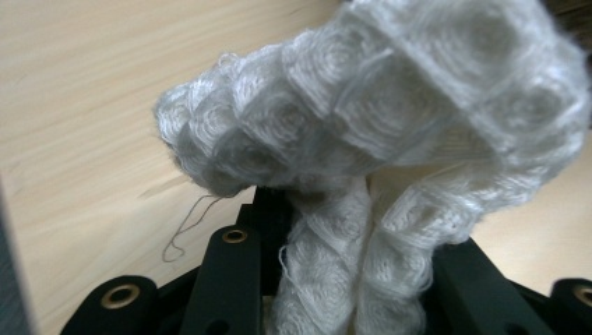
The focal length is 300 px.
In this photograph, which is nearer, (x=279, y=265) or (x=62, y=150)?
(x=279, y=265)

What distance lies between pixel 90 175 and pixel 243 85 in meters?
0.16

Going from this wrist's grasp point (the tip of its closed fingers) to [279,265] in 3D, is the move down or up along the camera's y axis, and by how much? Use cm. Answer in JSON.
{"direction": "down", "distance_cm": 1.8}

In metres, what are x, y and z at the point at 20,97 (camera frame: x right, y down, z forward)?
(-0.181, -0.046, 0.198)

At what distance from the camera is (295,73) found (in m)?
0.05

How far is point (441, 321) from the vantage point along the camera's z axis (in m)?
0.06

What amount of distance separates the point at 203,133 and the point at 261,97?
0.048 ft

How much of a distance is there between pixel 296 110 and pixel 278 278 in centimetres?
4.3

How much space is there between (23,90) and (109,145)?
0.260 feet

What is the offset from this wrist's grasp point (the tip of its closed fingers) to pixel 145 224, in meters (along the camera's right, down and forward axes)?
(-0.092, 0.025, 0.052)

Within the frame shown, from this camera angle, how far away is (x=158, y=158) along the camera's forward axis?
183mm

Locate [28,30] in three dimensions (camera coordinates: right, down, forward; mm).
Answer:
(-199, -103, 225)

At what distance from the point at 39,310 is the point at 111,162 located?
8.1cm

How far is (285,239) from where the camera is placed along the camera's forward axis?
0.251ft

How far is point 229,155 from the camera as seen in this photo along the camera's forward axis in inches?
2.45

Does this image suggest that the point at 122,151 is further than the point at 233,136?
Yes

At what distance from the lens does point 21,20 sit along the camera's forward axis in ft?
0.75

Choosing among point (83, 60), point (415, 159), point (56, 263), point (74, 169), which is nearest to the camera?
point (415, 159)

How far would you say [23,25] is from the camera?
0.23 meters

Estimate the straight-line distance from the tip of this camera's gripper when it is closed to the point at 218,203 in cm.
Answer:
8.2

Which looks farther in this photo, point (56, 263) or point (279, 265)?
point (56, 263)

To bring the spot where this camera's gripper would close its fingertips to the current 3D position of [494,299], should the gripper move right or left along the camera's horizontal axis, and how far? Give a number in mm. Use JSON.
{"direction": "right", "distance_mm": 26}

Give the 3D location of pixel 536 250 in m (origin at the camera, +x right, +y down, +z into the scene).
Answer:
(0.137, 0.047, 0.169)

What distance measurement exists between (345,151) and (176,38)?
22.0cm

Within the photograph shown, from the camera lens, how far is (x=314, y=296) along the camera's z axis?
2.72 inches

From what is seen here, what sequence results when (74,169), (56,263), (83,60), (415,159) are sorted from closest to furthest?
(415,159) → (56,263) → (74,169) → (83,60)

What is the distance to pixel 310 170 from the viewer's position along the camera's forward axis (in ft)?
0.20
